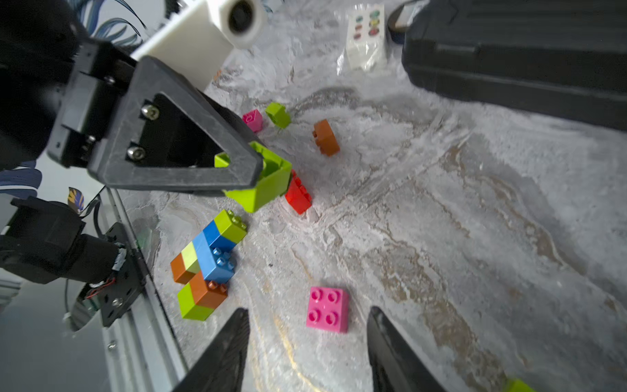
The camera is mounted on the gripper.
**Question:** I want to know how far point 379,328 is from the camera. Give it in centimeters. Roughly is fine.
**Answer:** approximately 8 cm

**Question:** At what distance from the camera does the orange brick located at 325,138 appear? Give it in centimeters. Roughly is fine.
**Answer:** approximately 29 cm

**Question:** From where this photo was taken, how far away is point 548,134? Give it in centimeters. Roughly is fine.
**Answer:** approximately 22 cm

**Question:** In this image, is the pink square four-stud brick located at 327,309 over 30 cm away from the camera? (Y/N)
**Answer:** N

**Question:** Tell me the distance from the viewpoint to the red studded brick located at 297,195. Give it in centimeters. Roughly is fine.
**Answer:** approximately 27 cm

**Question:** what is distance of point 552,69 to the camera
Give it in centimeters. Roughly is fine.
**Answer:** approximately 18 cm

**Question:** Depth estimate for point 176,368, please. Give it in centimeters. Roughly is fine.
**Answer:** approximately 26 cm

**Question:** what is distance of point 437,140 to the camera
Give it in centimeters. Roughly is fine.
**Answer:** approximately 26 cm

